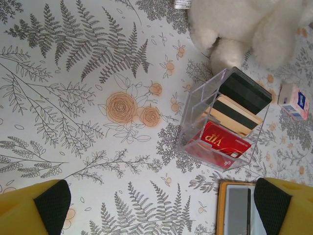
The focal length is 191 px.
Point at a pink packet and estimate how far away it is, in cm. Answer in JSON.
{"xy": [295, 101], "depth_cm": 39.4}
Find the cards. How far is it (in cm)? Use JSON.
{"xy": [230, 139], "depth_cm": 26.8}
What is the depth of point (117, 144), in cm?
23.1
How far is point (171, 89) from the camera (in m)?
0.279
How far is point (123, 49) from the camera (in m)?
0.248
